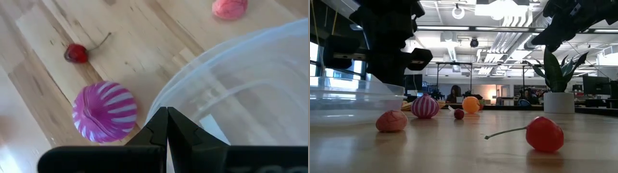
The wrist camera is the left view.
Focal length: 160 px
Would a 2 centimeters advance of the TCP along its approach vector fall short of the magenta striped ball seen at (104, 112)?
No
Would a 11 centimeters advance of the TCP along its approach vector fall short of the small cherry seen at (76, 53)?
No
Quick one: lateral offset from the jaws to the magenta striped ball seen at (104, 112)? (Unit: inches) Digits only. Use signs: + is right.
-2
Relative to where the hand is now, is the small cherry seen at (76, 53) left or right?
left
